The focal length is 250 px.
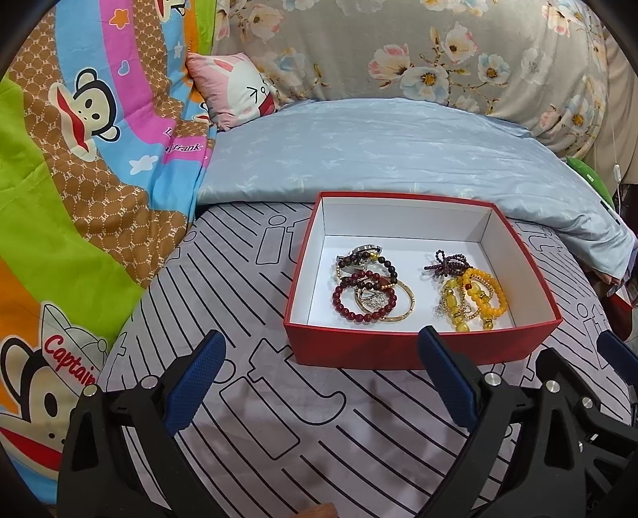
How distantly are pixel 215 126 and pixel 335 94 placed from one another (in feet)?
1.821

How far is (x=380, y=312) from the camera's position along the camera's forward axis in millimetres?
219

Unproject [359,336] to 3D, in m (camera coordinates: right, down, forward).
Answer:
(0.025, 0.049, 0.147)

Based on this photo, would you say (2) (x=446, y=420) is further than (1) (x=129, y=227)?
No

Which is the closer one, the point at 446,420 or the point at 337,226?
the point at 446,420

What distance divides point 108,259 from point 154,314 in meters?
0.127

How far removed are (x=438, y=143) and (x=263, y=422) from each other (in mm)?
651

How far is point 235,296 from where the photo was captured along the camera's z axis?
0.256 meters

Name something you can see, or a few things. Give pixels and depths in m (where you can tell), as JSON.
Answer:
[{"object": "small purple bead strand", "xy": [447, 263]}, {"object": "red box", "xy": [419, 351]}, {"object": "striped grey bed cover", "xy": [279, 430], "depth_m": 0.153}, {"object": "gold bangle", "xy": [399, 307]}, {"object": "cartoon-print blanket", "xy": [80, 199]}]

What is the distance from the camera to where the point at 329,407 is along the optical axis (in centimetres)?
16.7

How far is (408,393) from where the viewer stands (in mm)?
168

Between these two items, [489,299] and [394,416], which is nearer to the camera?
[394,416]

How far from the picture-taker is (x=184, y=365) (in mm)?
70

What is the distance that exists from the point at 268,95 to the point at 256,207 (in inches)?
30.11

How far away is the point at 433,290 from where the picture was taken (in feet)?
0.795

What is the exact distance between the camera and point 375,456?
0.133 metres

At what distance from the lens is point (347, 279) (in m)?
0.250

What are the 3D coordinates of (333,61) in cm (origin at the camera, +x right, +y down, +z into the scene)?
(5.8, -82.6, 77.8)
